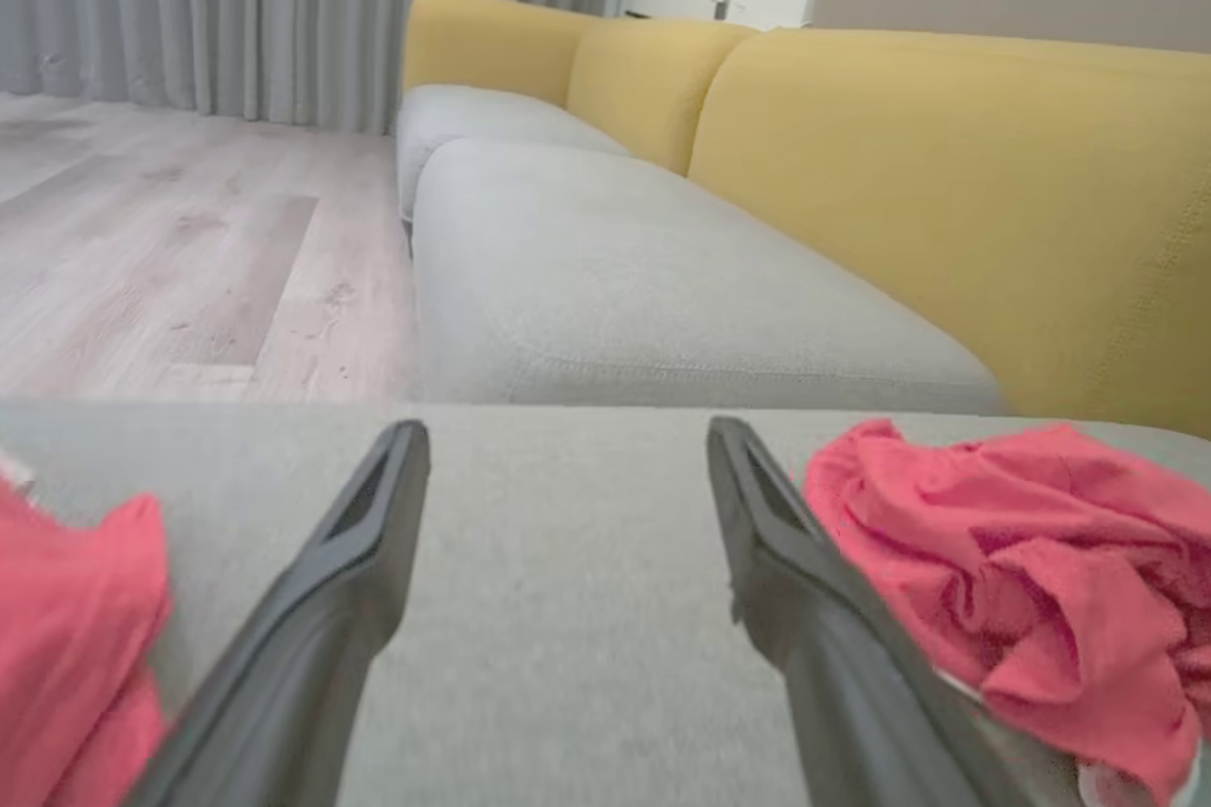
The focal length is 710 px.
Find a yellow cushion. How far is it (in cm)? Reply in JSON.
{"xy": [1104, 199], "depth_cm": 68.4}
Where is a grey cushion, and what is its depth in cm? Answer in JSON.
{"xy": [611, 290], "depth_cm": 68.3}
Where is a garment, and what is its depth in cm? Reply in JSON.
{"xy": [1099, 601], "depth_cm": 22.3}
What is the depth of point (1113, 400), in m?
0.700
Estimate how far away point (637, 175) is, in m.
1.277
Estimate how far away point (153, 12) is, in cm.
296.7
